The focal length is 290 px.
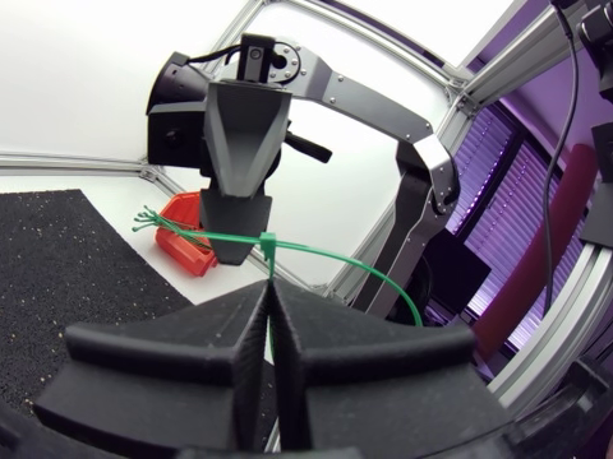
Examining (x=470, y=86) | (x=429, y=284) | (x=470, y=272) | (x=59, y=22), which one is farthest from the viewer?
(x=470, y=272)

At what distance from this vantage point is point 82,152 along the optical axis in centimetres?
56.5

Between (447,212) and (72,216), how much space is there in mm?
633

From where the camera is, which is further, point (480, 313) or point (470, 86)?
point (480, 313)

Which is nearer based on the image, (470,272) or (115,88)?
(115,88)

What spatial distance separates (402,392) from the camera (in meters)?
0.036

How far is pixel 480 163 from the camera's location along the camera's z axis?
2.309m

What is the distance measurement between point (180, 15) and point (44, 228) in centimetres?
61.5

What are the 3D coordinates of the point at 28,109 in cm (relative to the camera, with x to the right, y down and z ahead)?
(-55.0, -23.5, 33.8)

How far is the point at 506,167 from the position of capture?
213.6 centimetres

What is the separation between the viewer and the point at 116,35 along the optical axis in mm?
428

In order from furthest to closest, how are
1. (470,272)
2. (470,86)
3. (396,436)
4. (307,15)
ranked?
(470,272), (307,15), (470,86), (396,436)

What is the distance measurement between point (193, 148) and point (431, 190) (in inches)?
11.34

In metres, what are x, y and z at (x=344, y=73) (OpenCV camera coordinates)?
(0.122, -0.451, 0.754)

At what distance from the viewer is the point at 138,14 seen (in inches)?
17.12

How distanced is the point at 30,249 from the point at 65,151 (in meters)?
0.369

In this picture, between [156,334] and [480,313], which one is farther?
[480,313]

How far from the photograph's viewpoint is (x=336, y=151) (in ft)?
2.608

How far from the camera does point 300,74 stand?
0.242 metres

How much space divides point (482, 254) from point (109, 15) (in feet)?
9.666

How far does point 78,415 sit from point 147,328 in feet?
0.074

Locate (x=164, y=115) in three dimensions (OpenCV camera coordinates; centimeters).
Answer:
(-10.0, -8.1, 17.7)

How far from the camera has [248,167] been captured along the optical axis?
14.2 cm
